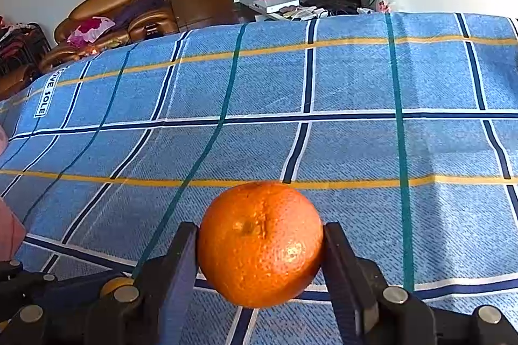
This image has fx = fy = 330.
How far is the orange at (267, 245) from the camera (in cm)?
10.9
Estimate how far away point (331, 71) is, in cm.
29.0
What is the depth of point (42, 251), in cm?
21.1
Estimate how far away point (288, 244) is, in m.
0.099
